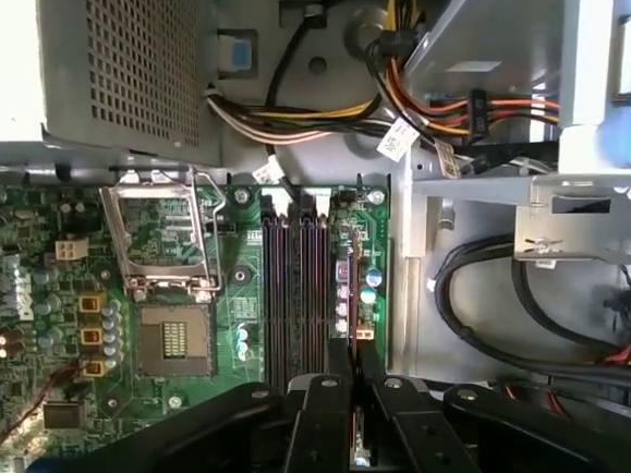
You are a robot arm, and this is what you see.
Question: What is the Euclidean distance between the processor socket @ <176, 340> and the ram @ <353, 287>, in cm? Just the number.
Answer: 10

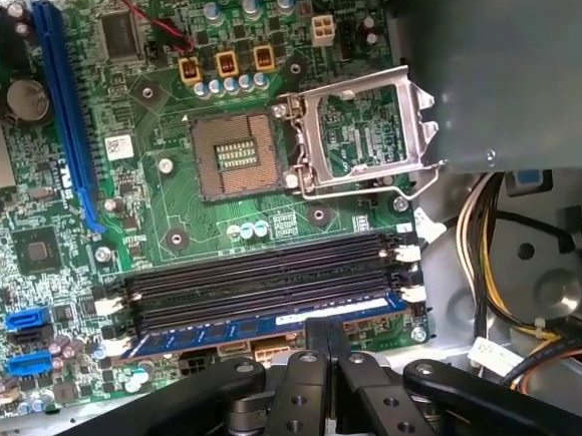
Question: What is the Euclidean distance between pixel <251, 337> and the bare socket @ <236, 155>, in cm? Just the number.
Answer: 9

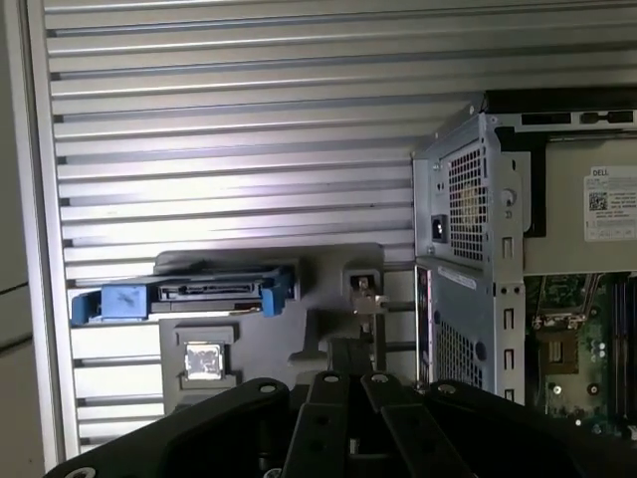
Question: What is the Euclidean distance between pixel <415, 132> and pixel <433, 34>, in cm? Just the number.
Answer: 9

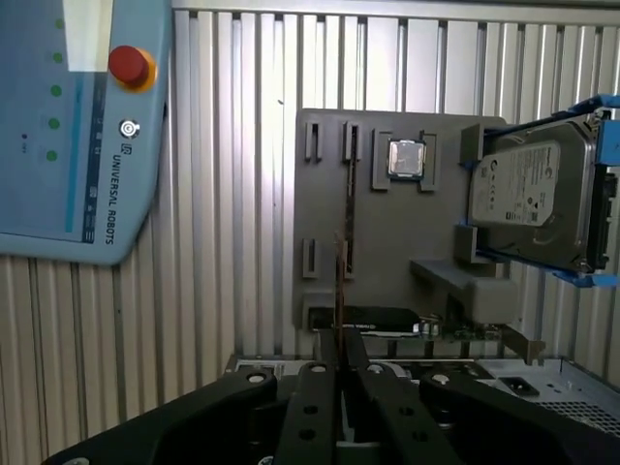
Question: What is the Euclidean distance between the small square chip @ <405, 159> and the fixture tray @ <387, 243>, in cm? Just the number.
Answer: 8

